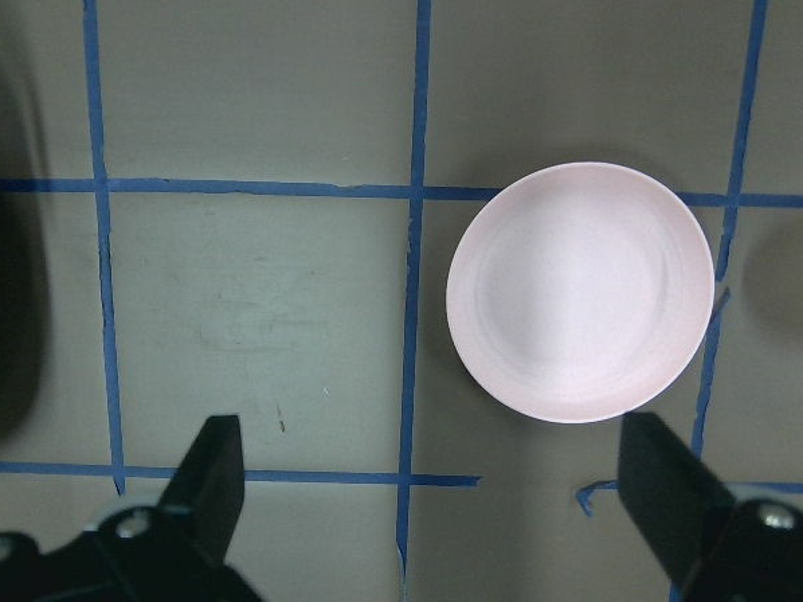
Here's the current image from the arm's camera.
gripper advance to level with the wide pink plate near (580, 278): 13.0 in
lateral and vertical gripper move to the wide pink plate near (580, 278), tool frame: right 5.2 in and down 1.2 in
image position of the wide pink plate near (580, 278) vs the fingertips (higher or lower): higher
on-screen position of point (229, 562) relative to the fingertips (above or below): below
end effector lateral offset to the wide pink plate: right 5.2 in
